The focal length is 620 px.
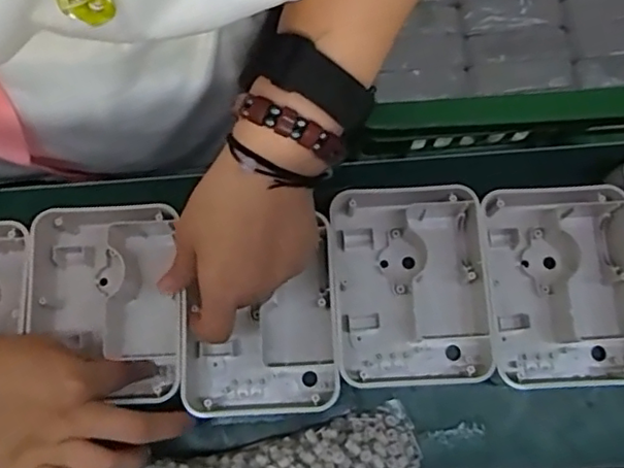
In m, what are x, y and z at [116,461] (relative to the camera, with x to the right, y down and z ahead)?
(-0.108, 0.125, 0.340)

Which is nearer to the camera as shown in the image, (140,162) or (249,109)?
(249,109)

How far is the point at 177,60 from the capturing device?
0.337 metres

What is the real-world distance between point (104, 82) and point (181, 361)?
173mm

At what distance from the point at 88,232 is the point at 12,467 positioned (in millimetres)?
169

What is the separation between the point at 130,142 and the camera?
390 mm

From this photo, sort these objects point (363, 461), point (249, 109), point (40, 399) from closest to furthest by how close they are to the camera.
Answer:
point (249, 109)
point (40, 399)
point (363, 461)

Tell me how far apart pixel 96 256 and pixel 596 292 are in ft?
1.156

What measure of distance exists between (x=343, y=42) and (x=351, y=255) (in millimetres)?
172

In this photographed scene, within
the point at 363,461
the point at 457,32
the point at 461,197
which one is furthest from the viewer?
the point at 457,32

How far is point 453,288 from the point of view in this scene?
42.7 cm

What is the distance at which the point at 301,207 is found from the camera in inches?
13.25

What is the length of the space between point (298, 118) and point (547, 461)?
11.12 inches

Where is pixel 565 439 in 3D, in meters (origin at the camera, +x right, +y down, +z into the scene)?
(0.168, 0.137, 0.407)

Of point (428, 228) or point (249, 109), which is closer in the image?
point (249, 109)

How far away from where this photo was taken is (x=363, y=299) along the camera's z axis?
16.77 inches

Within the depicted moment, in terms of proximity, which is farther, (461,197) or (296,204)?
(461,197)

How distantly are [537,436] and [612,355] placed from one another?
0.246 feet

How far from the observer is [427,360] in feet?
1.369

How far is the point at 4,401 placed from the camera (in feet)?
1.061

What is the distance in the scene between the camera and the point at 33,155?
0.372 m

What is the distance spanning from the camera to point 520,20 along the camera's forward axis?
0.750 meters

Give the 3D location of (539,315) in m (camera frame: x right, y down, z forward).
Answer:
(0.156, 0.056, 0.420)
